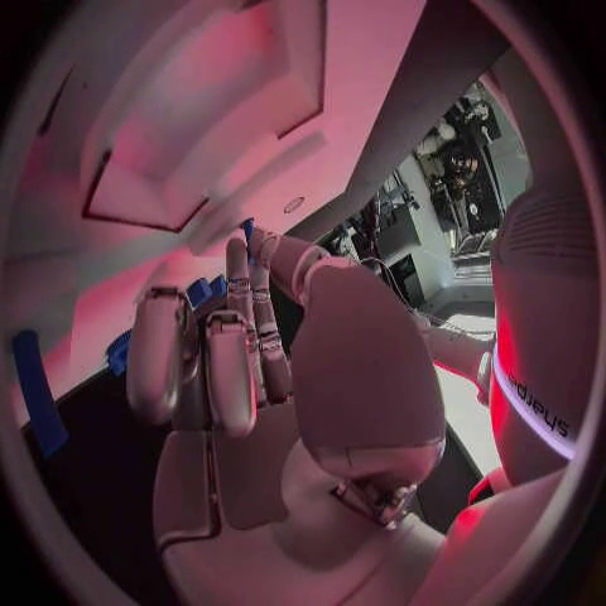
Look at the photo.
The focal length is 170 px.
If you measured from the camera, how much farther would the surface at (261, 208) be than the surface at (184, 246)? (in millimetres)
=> 27
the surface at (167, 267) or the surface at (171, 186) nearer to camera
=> surface at (171, 186)
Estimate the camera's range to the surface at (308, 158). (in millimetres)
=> 103
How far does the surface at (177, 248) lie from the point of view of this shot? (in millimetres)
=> 90
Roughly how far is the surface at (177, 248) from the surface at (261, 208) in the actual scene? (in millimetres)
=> 66
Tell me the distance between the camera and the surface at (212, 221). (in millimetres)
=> 93
